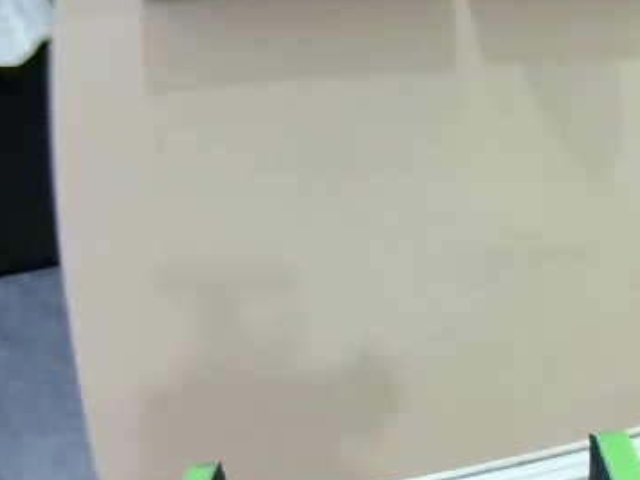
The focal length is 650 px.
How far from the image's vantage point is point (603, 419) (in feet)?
1.42

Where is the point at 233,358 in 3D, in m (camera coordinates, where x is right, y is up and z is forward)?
(-0.058, -0.078, 0.429)

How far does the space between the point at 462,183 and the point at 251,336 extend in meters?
0.18

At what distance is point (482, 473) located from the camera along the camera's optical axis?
566mm

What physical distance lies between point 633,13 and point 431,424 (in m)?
0.36

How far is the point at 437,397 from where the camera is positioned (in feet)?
1.41

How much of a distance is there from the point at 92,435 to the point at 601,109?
0.44m

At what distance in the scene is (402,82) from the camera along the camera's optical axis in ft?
1.47

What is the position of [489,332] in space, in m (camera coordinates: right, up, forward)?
(0.116, -0.064, 0.436)

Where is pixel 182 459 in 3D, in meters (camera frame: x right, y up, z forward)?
(-0.096, -0.146, 0.422)

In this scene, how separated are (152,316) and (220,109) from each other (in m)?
0.15

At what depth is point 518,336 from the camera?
43.6 cm

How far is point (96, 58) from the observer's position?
1.447 feet

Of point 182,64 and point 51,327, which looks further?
point 51,327

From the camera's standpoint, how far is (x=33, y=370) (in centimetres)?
129.7

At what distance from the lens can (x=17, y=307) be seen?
1.31 meters

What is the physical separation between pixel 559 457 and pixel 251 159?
399 mm

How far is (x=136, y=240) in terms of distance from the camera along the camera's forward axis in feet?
1.42

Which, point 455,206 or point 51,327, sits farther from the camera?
point 51,327

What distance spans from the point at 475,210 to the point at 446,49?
0.388 ft

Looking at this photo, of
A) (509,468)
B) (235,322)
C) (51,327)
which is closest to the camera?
(235,322)

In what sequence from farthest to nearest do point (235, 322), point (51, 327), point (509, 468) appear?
1. point (51, 327)
2. point (509, 468)
3. point (235, 322)

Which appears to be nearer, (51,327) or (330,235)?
(330,235)
